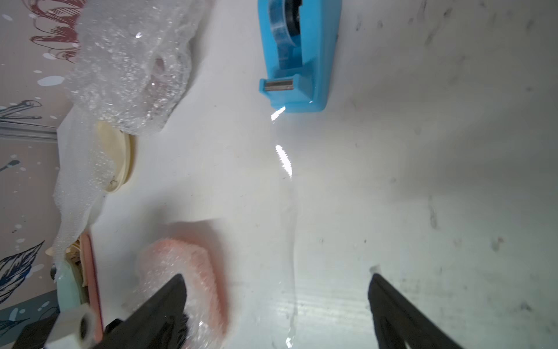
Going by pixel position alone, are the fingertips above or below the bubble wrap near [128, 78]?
below

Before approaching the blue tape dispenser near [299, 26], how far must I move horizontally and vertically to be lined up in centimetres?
right by 1.6 and up by 11.5

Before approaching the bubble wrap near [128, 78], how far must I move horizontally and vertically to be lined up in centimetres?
left by 18.5 and up by 7.8

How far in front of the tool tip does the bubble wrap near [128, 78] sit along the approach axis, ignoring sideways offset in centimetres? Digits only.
20.1

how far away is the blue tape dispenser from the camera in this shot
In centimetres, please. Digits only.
14.8

